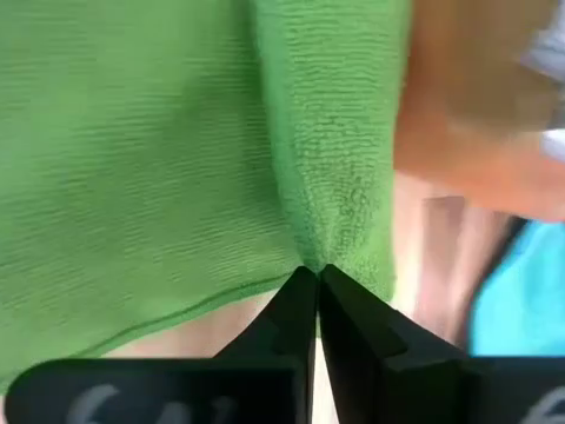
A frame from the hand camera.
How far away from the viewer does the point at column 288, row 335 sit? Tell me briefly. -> The camera sees the point at column 288, row 335 at a depth of 2.5 in.
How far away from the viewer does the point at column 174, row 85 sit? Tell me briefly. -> The camera sees the point at column 174, row 85 at a depth of 4.1 in.
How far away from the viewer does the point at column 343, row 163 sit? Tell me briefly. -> The camera sees the point at column 343, row 163 at a depth of 4.6 in.
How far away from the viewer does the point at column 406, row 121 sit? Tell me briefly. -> The camera sees the point at column 406, row 121 at a depth of 5.0 in.
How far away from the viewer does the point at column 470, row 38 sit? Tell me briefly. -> The camera sees the point at column 470, row 38 at a depth of 3.9 in.
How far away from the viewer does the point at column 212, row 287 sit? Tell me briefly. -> The camera sees the point at column 212, row 287 at a depth of 5.0 in.
